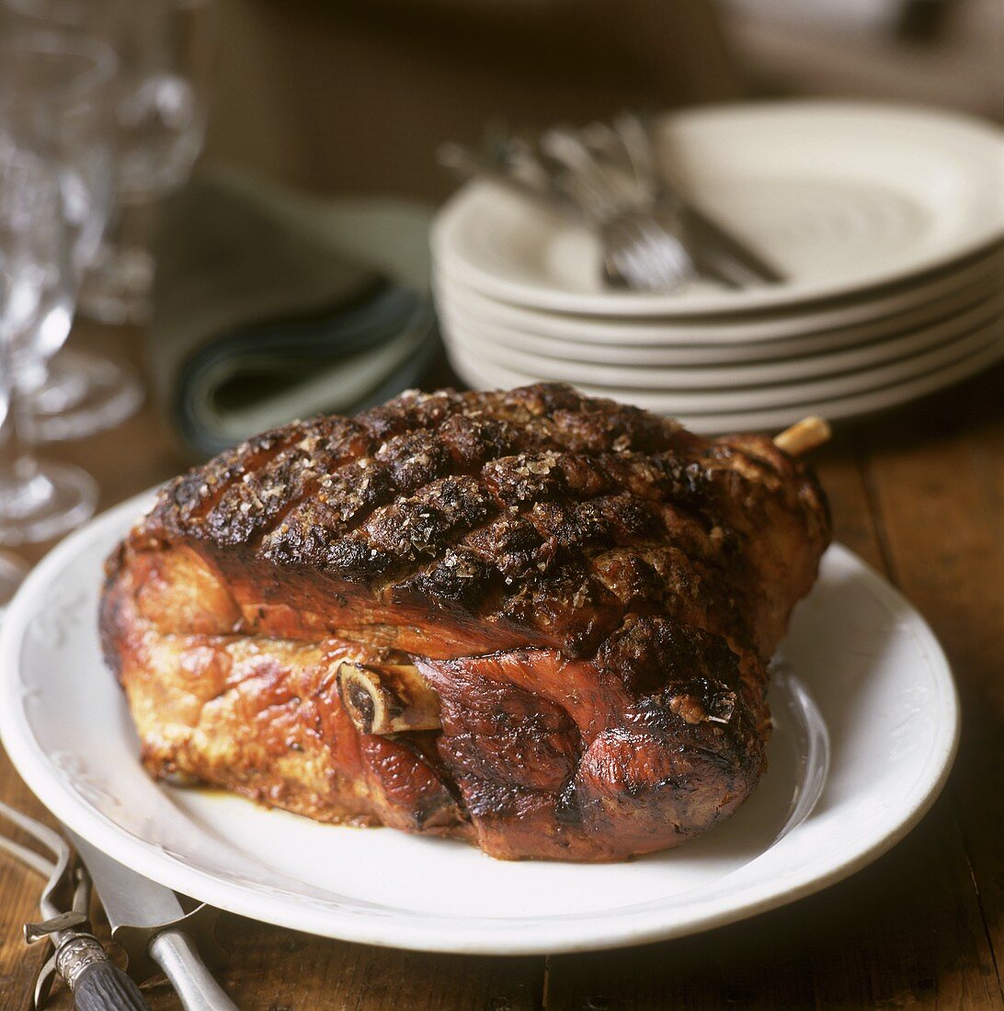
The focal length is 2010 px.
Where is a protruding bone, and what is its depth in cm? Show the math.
Pixel: (387, 698)
Edges: (337, 684), (438, 713)
Size in pixels = sqrt((438 - 337)^2 + (713 - 684)^2) = 105 px
Physical size ≈ 3.5 cm
Depth = focal length * physical size / size in pixels = 2010 * 3.5 / 105 = 67.0 cm
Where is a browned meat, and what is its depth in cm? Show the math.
Pixel: (470, 618)
Edges: (101, 628), (789, 613)
Size in pixels = sqrt((789 - 101)^2 + (628 - 613)^2) = 688 px
Physical size ≈ 23.2 cm
Depth = focal length * physical size / size in pixels = 2010 * 23.2 / 688 = 67.8 cm
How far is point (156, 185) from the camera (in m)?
1.31
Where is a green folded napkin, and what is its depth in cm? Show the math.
Pixel: (284, 305)
Edges: (151, 340), (427, 269)
Size in pixels = sqrt((427 - 151)^2 + (340 - 269)^2) = 285 px
Physical size ≈ 15.5 cm
Depth = focal length * physical size / size in pixels = 2010 * 15.5 / 285 = 109.3 cm
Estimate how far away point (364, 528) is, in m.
0.67
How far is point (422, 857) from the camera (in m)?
0.68
